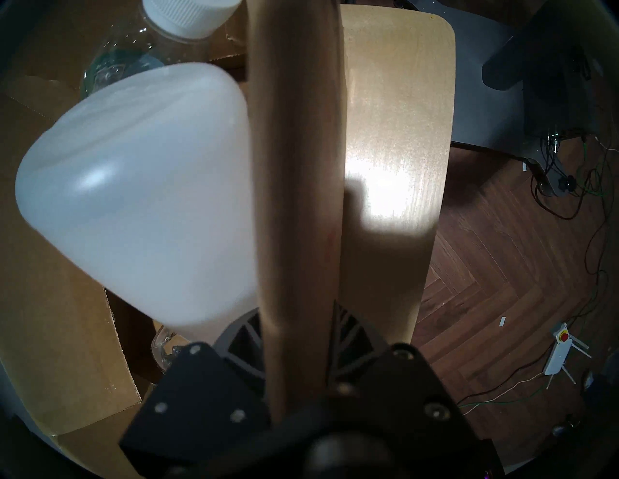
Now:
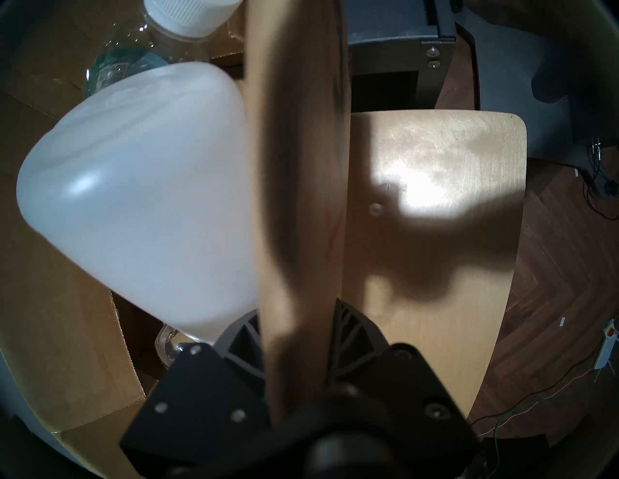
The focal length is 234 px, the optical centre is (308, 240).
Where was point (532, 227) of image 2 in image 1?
[469, 220]
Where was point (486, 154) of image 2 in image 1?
[385, 59]
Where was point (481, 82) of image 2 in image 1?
hidden
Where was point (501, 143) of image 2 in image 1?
[409, 46]
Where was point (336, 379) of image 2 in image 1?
on the gripper
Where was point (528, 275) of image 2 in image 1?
[464, 270]
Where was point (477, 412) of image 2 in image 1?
hidden
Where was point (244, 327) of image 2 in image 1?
on the gripper
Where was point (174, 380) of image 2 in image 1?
on the gripper
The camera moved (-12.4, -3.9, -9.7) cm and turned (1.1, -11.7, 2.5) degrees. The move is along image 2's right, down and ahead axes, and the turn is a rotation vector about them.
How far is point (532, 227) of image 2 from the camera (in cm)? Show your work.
Same point in image 1: (469, 220)
Lens distortion: too large to triangulate
Estimated depth ~ 82.7 cm
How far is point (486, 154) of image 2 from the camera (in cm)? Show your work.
Same point in image 1: (385, 59)
Lens distortion: too large to triangulate
Estimated depth ~ 24.8 cm
